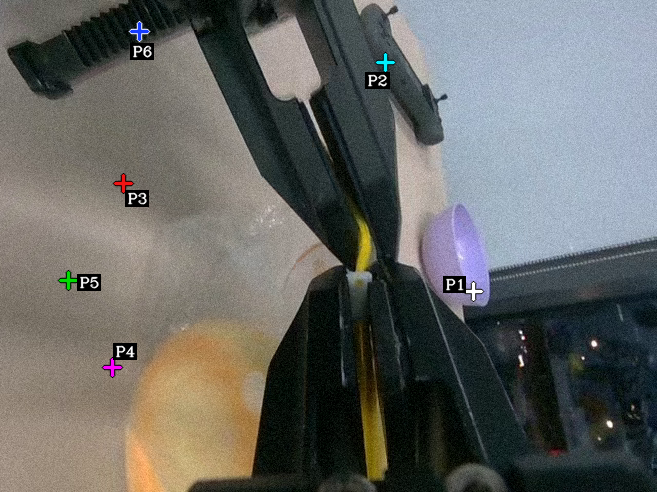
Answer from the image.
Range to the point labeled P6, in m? 0.111
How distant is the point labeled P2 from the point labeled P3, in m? 0.396
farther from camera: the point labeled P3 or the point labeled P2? point labeled P2
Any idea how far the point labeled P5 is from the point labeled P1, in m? 0.451
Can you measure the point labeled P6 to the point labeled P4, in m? 0.127
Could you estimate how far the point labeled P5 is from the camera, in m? 0.158
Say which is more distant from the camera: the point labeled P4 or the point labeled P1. point labeled P1
